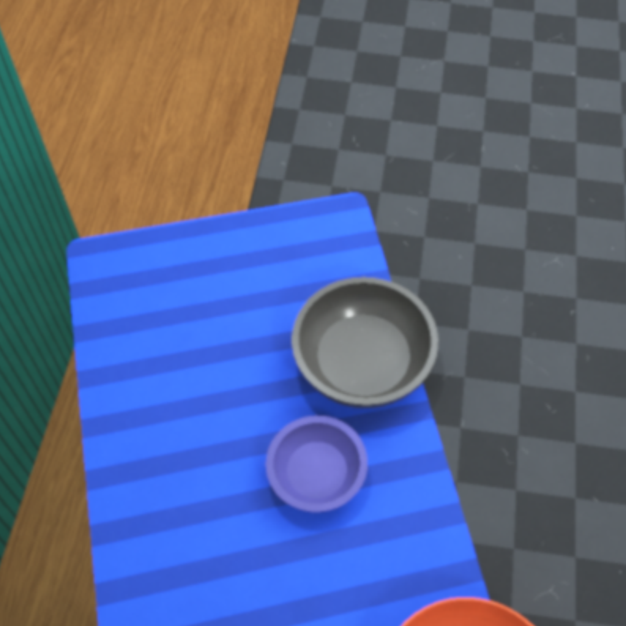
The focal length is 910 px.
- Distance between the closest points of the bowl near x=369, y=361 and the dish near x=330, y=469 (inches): 0.4
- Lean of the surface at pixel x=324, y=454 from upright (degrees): 90
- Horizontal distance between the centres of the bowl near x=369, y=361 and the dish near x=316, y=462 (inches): 3.3
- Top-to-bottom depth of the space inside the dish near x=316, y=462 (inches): 0.5
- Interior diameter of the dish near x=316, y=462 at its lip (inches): 2.0
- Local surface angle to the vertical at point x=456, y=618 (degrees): 40
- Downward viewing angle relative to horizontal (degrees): 59
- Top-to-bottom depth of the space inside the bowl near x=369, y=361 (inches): 0.8
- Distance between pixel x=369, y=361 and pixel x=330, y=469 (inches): 3.0
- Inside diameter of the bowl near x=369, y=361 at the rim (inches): 3.3
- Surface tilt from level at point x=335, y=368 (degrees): 0
